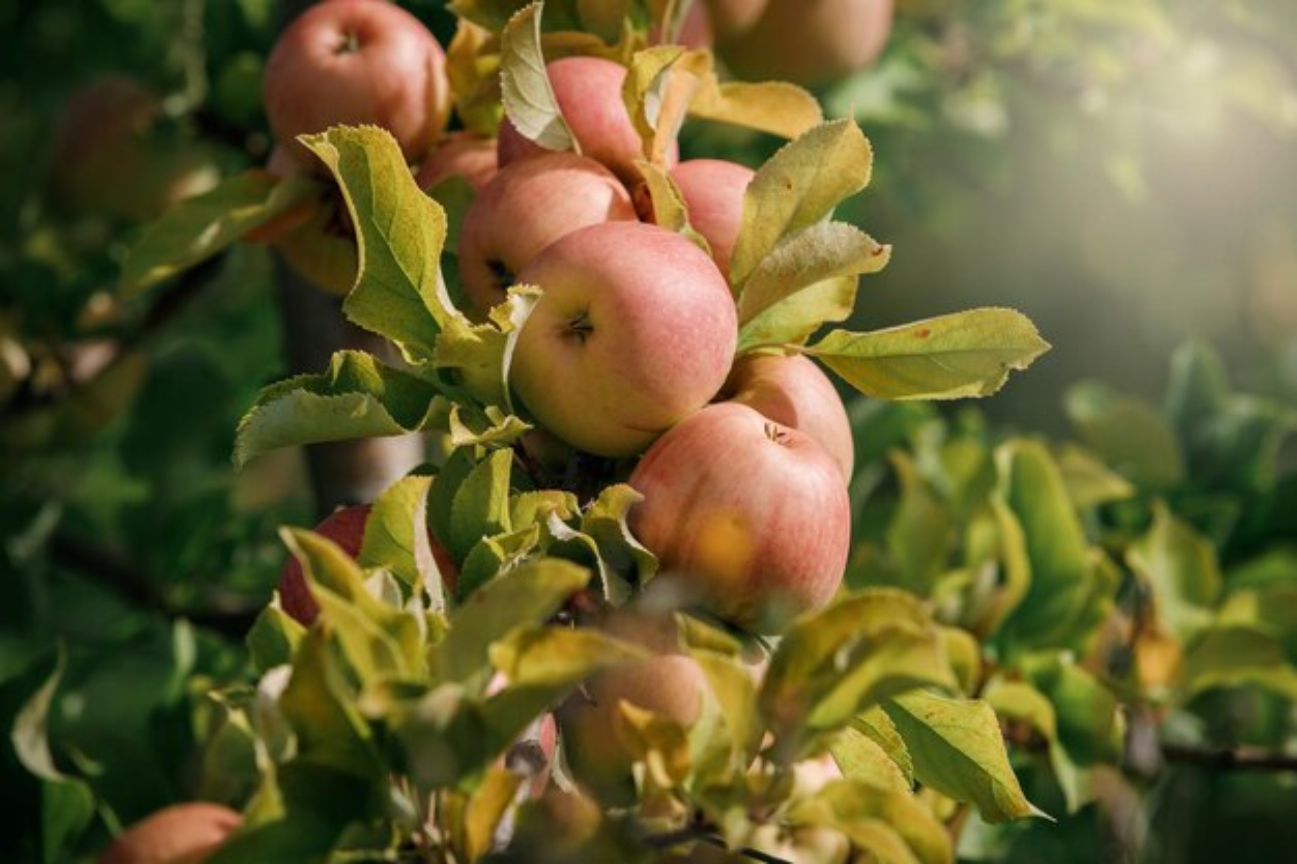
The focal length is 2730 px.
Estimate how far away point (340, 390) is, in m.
0.840
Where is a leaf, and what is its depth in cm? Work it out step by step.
Position in the image: (935, 355)
Opposite edges: (802, 351), (1047, 344)
Apparent span = √((1047 - 802)² + (351 - 344)²) = 245 px
Actual span ≈ 7.8 cm
Distance from the camera = focal length × actual span / apparent span = 2730 × 7.8 / 245 = 86.9 cm
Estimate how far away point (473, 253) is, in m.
0.898
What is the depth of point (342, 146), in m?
0.838
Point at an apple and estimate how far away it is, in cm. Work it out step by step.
Position in the image: (622, 336)
Opposite edges: (562, 438), (680, 237)
Apparent span = √((680 - 562)² + (438 - 237)²) = 233 px
Actual span ≈ 7.1 cm
Distance from the camera = focal length × actual span / apparent span = 2730 × 7.1 / 233 = 83.2 cm
